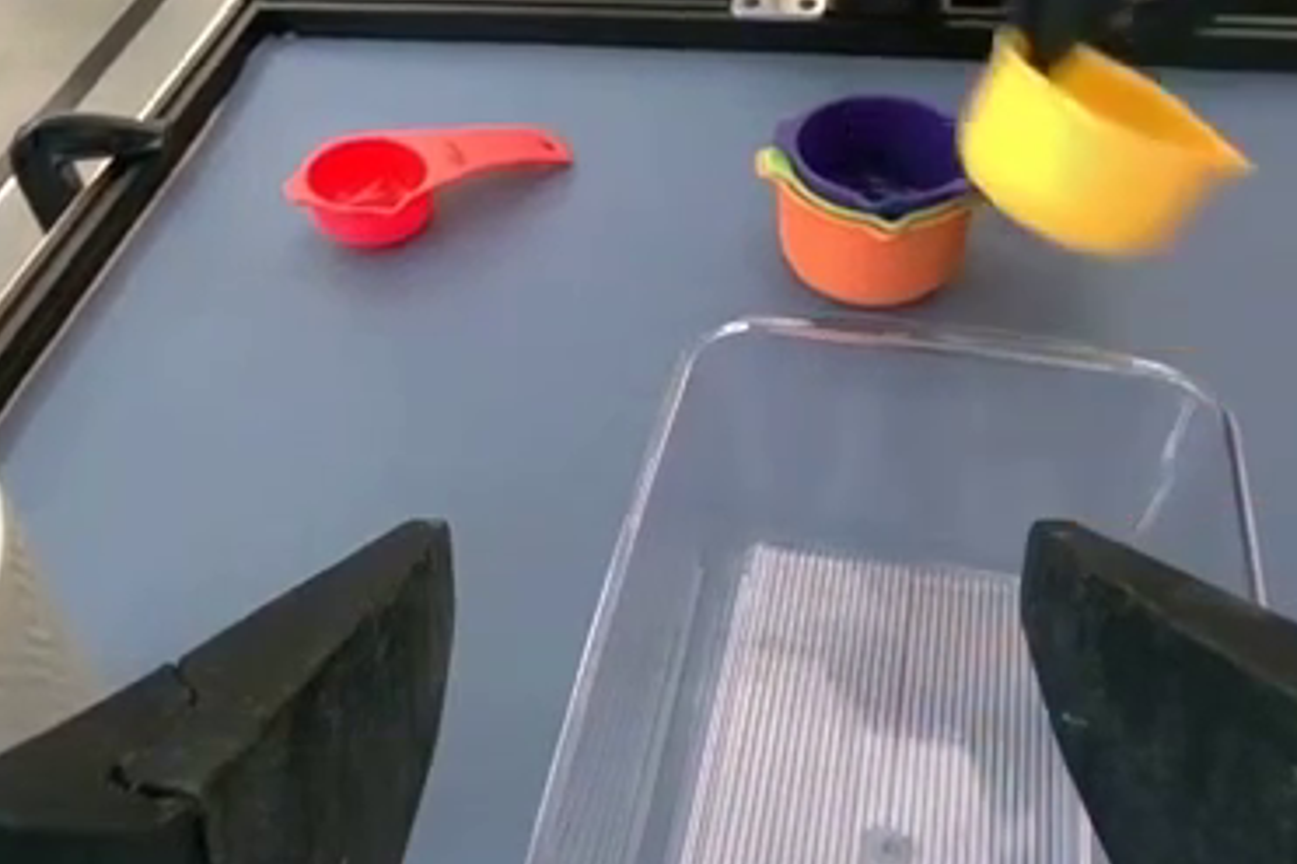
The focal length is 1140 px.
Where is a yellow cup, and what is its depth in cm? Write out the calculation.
Position in the image: (1099, 162)
Opposite edges: (972, 95), (1197, 208)
Apparent span = √((1197 − 972)² + (208 − 95)²) = 252 px
Real span ≈ 6.9 cm
Distance from the camera = focal length × real span ÷ apparent span = 1140 × 6.9 ÷ 252 = 31.2 cm
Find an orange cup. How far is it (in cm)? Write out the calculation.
Position in the image: (875, 260)
Opposite edges: (777, 219), (960, 265)
Apparent span = √((960 − 777)² + (265 − 219)²) = 189 px
Real span ≈ 7.9 cm
Distance from the camera = focal length × real span ÷ apparent span = 1140 × 7.9 ÷ 189 = 47.7 cm
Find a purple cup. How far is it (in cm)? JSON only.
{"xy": [875, 155], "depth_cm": 47.1}
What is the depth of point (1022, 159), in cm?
30.9
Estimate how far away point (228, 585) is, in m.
0.411
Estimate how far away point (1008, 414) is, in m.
0.350
